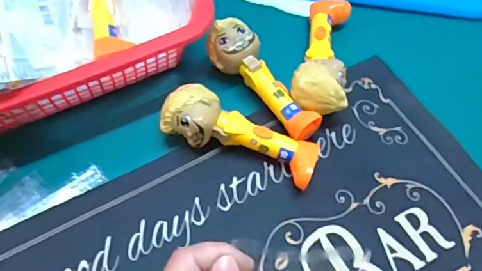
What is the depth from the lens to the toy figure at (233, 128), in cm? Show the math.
Opposite edges: (164, 100), (313, 174)
True span across the line of sight ≈ 12.8 cm
Span in the image = sqrt((313 - 164)^2 + (174 - 100)^2) = 166 px
Focal length ≈ 440 px
Distance from the camera = focal length * true span / span in the image = 440 * 12.8 / 166 = 33.9 cm
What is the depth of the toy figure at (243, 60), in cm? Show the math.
Opposite edges: (211, 26), (318, 128)
True span across the line of sight ≈ 12.2 cm
Span in the image = sqrt((318 - 211)^2 + (128 - 26)^2) = 148 px
Distance from the camera = focal length * true span / span in the image = 440 * 12.2 / 148 = 36.3 cm
